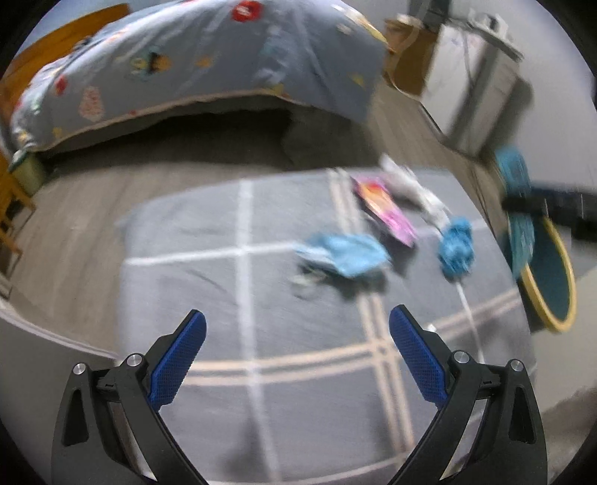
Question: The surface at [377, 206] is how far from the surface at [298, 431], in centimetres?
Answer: 25.2 centimetres

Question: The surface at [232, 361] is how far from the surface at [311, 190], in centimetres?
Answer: 21.7 centimetres

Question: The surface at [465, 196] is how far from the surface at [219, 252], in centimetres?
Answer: 37.8 centimetres

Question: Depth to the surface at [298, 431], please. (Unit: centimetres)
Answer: 15.2 centimetres

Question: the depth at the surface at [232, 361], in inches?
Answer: 7.2 inches

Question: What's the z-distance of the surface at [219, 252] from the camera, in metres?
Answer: 0.237 metres

